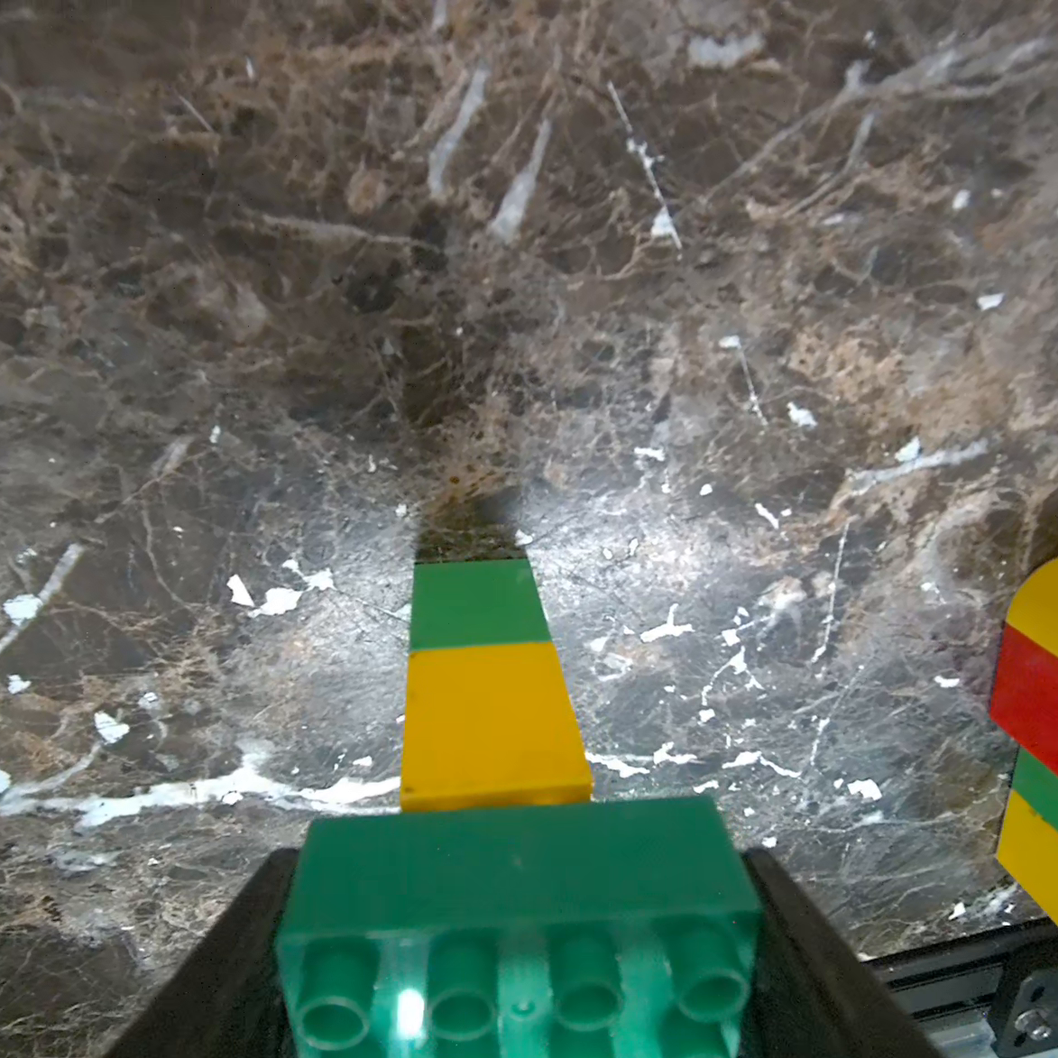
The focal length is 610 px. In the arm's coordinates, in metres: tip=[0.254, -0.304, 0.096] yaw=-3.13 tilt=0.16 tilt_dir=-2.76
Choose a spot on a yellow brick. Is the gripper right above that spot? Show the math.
Yellow brick: pixel (490, 725)
Where the gripper would land: (514, 884)
Gap right in the picture ≈ -0.001 m
Gap up in the picture ≈ 0.010 m
Picture right, in the arm's axes = (cos(yaw), sin(yaw)) = (cos(-3.13), sin(-3.13)) = (-1.000, -0.012)
Picture up, in the arm's axes = (-sin(yaw), cos(yaw)) = (0.012, -1.000)
Move = gap right × picture right + gap up × picture up = -0.001 × (-1.000, -0.012) + 0.010 × (0.012, -1.000) = (0.001, -0.010) m
Target = tip + move = (0.254, -0.304) + (0.001, -0.010) = (0.255, -0.314) m
Length of the move = √(0.001² + (-0.010)²) = 0.010 m
Lined up (within 0.02 m)? 0.010 < 0.02, so yes
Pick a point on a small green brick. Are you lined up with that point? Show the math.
Small green brick: pixel (474, 603)
Where the gripper would land: (514, 884)
Gap right in the picture ≈ 0.000 m
Gap up in the picture ≈ 0.013 m
Picture right, in the arm's axes = (cos(yaw), sin(yaw)) = (cos(-3.13), sin(-3.13)) = (-1.000, -0.012)
Picture up, in the arm's axes = (-sin(yaw), cos(yaw)) = (0.012, -1.000)
Move = gap right × picture right + gap up × picture up = 0.000 × (-1.000, -0.012) + 0.013 × (0.012, -1.000) = (0.000, -0.013) m
Target = tip + move = (0.254, -0.304) + (0.000, -0.013) = (0.254, -0.317) m
Length of the move = √(0.000² + (-0.013)²) = 0.013 m
Lined up (within 0.02 m)? 0.013 < 0.02, so yes
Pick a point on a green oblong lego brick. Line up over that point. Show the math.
Green oblong lego brick: pixel (519, 927)
Where the gripper would land: (514, 884)
Gap right in the picture ≈ -0.001 m
Gap up in the picture ≈ 0.011 m (measured parallel to the ground, though from here the point appears below the landing spot)
Picture right, in the arm's axes = (cos(yaw), sin(yaw)) = (cos(-3.13), sin(-3.13)) = (-1.000, -0.012)
Picture up, in the arm's axes = (-sin(yaw), cos(yaw)) = (0.012, -1.000)
Move = gap right × picture right + gap up × picture up = -0.001 × (-1.000, -0.012) + 0.011 × (0.012, -1.000) = (0.001, -0.011) m
Target = tip + move = (0.254, -0.304) + (0.001, -0.011) = (0.255, -0.315) m
Length of the move = √(0.001² + (-0.011)²) = 0.011 m
Already lined up (within 0.02 m)? 0.011 < 0.02, so yes
